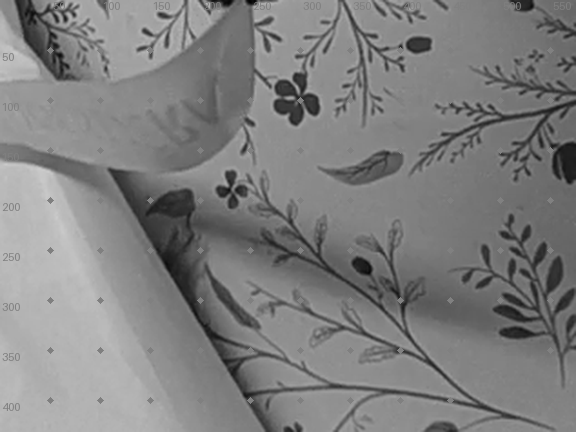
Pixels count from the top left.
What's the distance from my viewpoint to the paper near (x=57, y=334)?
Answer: ~9.0 in.
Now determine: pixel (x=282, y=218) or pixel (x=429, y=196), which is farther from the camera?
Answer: Pixel (x=282, y=218).
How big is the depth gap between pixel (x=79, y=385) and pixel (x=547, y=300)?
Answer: ~1.7 in.
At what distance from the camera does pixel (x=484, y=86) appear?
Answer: ~7.2 in.
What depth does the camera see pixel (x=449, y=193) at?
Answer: ~7.6 in.
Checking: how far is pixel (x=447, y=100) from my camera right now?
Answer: ~7.5 in.
